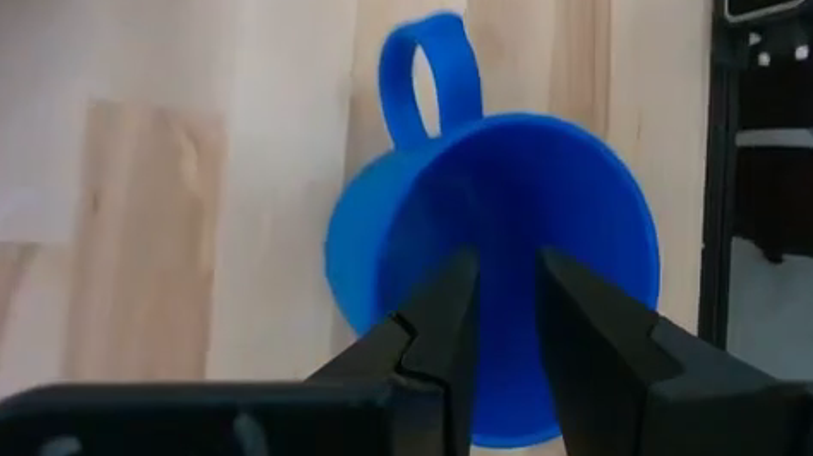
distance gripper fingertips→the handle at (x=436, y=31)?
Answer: roughly 7.3 centimetres
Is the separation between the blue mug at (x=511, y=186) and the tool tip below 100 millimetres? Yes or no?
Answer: yes
